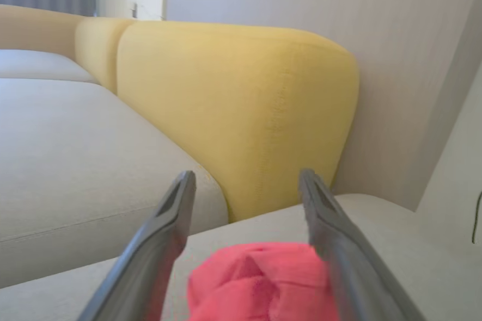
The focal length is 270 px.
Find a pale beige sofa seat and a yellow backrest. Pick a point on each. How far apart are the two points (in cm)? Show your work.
Pale beige sofa seat: pixel (481, 302), depth ≈ 31.8 cm
Yellow backrest: pixel (243, 90), depth ≈ 56.8 cm
Offset in the image plane ≈ 44.2 cm
Depth offset = 56.8 - 31.8 = 25.0 cm
Total distance = √(offset in the image plane² + depth offset²) = √(44.2² + 25.0²) = 50.8 cm
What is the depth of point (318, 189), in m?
0.094
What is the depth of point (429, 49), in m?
0.568
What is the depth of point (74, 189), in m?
0.441
